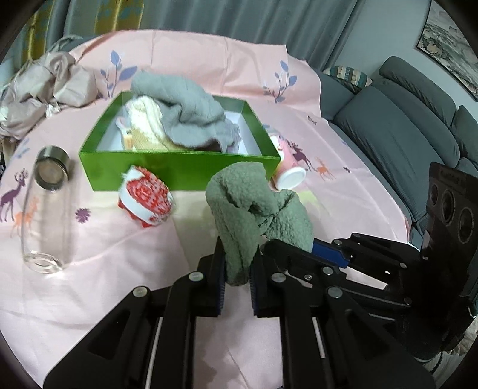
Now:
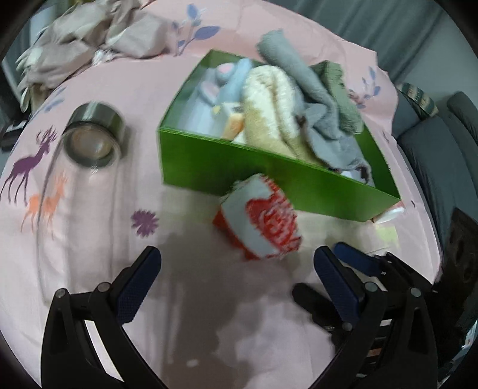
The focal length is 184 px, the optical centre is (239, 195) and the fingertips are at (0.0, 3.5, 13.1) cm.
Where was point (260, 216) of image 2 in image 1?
[133, 189]
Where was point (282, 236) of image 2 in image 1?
[151, 200]
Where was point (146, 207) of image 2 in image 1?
[83, 206]
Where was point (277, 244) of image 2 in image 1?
[150, 207]
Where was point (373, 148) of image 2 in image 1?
[258, 126]
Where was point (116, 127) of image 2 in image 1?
[63, 160]
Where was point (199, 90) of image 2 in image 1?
[116, 123]
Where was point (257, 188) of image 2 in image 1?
[132, 174]
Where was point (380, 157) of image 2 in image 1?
[263, 132]
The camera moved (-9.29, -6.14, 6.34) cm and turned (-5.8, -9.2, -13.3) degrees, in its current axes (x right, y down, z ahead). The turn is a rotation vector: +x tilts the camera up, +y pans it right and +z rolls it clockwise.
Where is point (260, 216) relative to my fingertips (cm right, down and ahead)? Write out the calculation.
Same point in image 1: (133, 189)
Lens distortion: too large to triangulate
Depth ≈ 12.4 cm
Right of the camera = (x - centre x) · depth / focal length = (260 - 239) · 12.4 / 184 = 1.4 cm
Down from the camera = (y - centre y) · depth / focal length = (216 - 195) · 12.4 / 184 = 1.4 cm
Offset = (right, down, depth) - fingertips = (1.4, 1.4, 12.4) - (0.0, 3.5, 13.1) = (1.4, -2.1, -0.7) cm
Would closing now pinch that exact spot? no
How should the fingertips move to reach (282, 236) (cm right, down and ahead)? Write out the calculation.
Same point in image 1: (151, 200)
Lens distortion: too large to triangulate
Depth ≈ 12.9 cm
Right of the camera = (x - centre x) · depth / focal length = (282 - 239) · 12.9 / 184 = 3.0 cm
Down from the camera = (y - centre y) · depth / focal length = (236 - 195) · 12.9 / 184 = 2.9 cm
Offset = (right, down, depth) - fingertips = (3.0, 2.9, 12.9) - (0.0, 3.5, 13.1) = (3.0, -0.6, -0.2) cm
Would closing now pinch that exact spot? maybe
